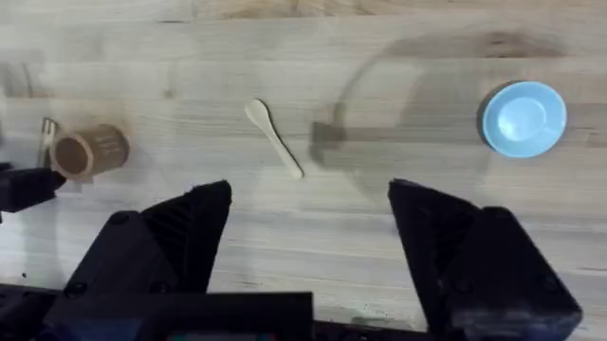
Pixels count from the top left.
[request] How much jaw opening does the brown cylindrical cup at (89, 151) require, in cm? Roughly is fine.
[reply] Approximately 5 cm.
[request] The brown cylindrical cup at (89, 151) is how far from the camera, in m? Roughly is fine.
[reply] It's roughly 0.40 m from the lens.
